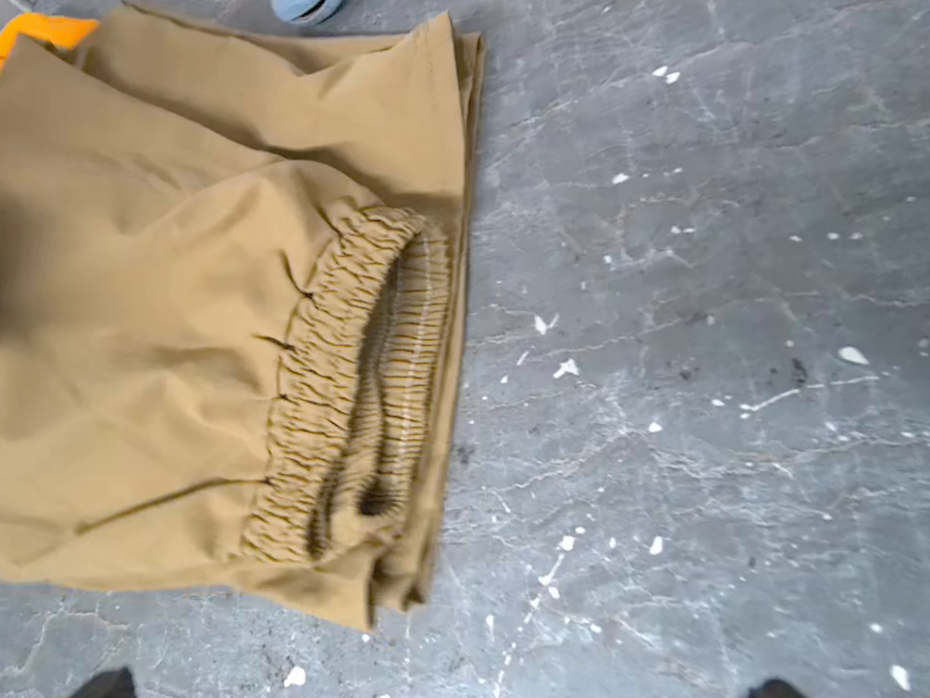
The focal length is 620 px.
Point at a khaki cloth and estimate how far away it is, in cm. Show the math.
Location: (187, 416)
Opposite edges: (162, 587), (232, 33)
Span in the image = √((232 − 162)² + (587 − 33)²) = 558 px
Actual span ≈ 29.0 cm
Depth = focal length × actual span / span in the image = 620 × 29.0 / 558 = 32.2 cm
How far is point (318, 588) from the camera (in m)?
0.30
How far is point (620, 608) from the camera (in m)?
0.25
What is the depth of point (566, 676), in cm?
25.7
